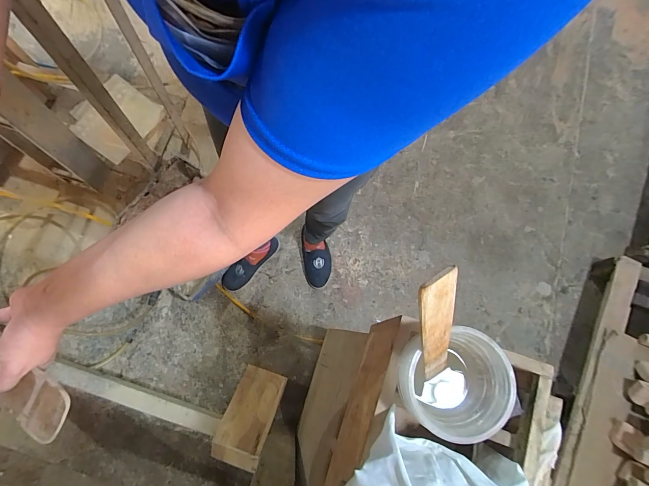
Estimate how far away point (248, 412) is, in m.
0.913
